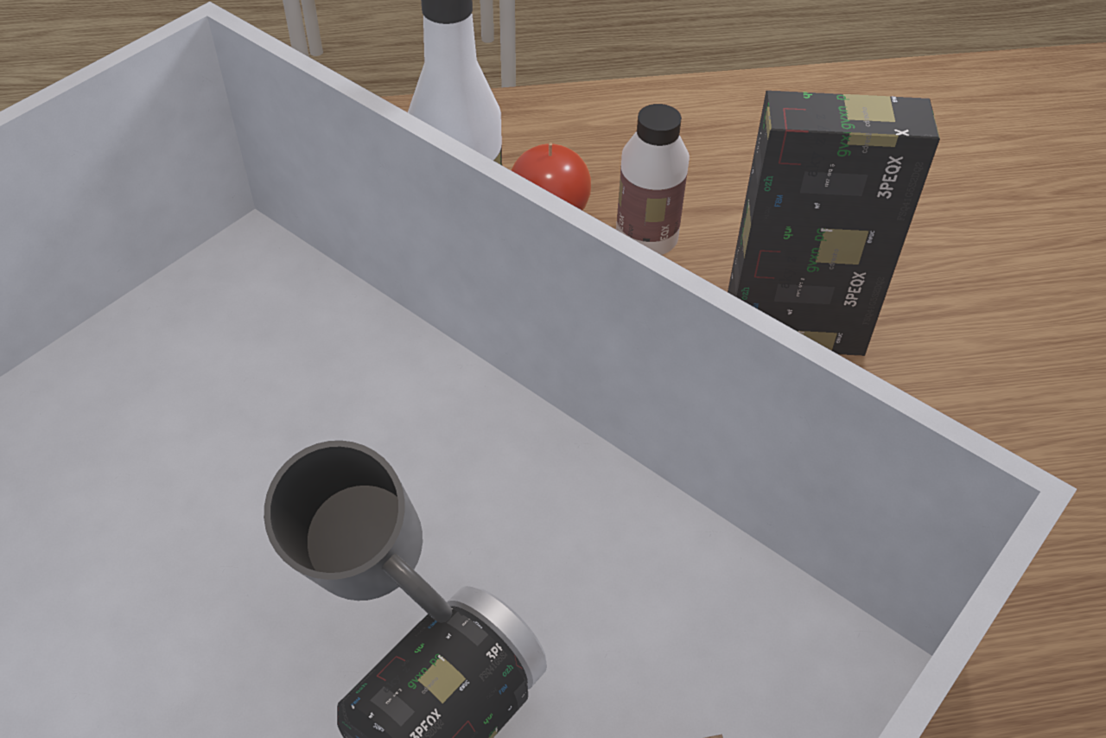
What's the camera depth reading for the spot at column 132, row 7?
258.2 cm
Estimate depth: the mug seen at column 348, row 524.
61.1 cm
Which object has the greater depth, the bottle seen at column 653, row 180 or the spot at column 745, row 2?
the spot at column 745, row 2
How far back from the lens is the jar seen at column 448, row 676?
54.6 cm
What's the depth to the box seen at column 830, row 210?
67.8 cm
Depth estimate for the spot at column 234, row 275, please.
81.5 cm
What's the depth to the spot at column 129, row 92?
71.6 cm
